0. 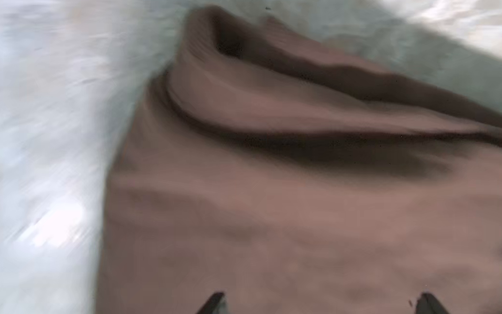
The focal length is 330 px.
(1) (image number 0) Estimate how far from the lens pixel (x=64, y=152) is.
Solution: around 0.170 metres
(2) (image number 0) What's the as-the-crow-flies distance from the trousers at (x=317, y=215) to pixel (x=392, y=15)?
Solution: around 0.118 metres
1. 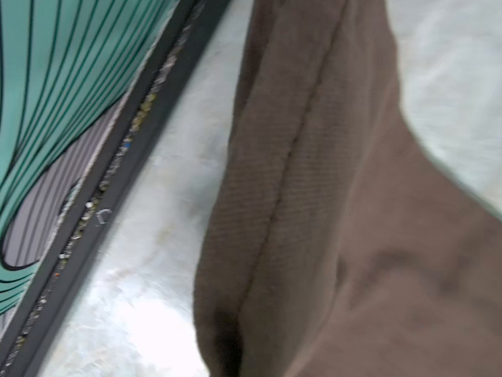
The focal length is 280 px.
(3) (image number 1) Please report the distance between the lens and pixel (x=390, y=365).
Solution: around 0.204 metres
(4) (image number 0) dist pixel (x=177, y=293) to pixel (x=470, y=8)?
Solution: around 0.239 metres
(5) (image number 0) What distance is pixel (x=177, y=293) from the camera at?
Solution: around 0.205 metres
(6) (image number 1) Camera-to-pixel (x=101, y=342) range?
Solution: around 0.198 metres
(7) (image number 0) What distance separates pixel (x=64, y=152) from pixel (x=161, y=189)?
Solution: around 0.044 metres
